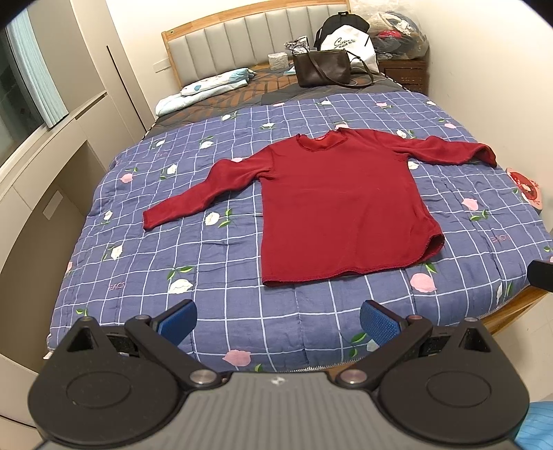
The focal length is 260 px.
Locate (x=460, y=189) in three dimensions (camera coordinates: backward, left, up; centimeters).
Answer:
(-53.8, -47.4, 13.1)

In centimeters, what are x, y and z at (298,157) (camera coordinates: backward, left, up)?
(-72.7, -5.8, 24.3)

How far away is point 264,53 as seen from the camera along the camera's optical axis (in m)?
1.595

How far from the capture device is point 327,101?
0.951 meters

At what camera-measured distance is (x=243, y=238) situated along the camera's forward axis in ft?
1.889

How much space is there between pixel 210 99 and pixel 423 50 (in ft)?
5.791

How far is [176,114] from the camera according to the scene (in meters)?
1.355

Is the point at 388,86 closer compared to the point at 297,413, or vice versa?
the point at 297,413

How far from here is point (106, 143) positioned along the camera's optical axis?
143.1 cm

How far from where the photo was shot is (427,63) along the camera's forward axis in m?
1.564

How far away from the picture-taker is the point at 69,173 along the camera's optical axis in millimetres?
1360

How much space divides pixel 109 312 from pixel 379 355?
2.084 feet

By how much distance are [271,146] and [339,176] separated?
0.267 metres

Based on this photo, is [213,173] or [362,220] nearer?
[362,220]

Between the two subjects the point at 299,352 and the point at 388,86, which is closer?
the point at 299,352

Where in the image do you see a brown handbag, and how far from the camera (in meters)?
[323,68], 1.112 meters

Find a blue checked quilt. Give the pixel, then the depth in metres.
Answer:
(242, 284), 0.500 metres

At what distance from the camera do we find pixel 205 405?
49 mm

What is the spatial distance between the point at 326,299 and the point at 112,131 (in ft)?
6.338
